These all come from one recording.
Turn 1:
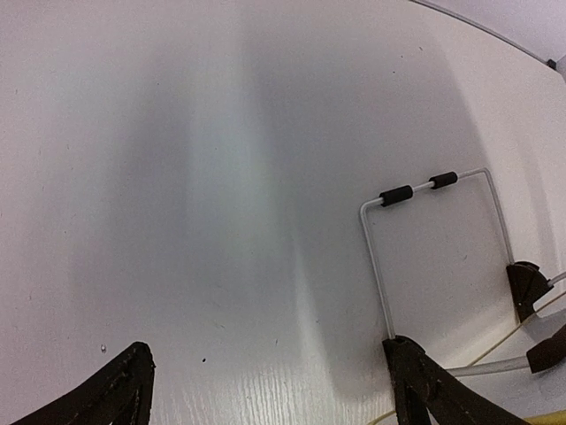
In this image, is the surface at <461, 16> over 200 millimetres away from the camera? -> Yes.
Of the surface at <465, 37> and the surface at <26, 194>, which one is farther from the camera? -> surface at <465, 37>
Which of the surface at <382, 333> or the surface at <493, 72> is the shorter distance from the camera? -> surface at <382, 333>
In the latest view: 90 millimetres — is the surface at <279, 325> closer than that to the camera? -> No.
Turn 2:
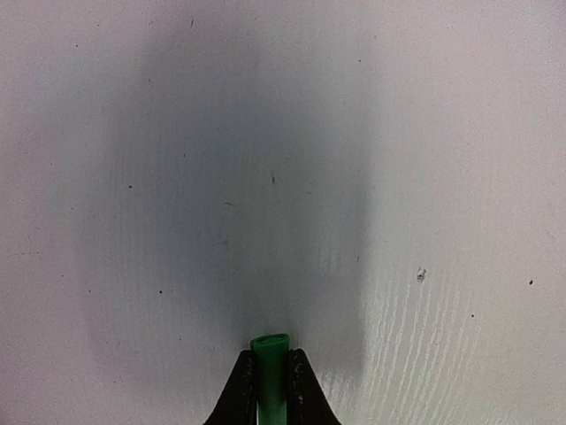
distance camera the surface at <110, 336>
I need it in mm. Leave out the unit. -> 100
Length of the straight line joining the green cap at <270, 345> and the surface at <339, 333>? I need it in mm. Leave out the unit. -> 28
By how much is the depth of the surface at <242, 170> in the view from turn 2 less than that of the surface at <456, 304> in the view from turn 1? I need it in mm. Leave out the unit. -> 107
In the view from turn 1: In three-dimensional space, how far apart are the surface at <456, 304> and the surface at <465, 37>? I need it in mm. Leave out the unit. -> 354
